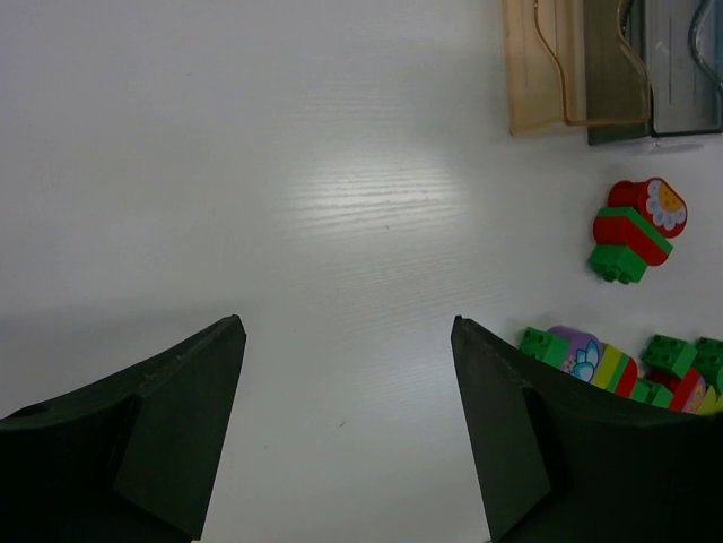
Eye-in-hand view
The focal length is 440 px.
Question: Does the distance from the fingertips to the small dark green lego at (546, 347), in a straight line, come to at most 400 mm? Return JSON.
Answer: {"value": true}

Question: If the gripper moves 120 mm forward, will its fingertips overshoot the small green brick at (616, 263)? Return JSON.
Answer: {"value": false}

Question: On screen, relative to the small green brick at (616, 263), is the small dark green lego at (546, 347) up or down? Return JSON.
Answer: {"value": "down"}

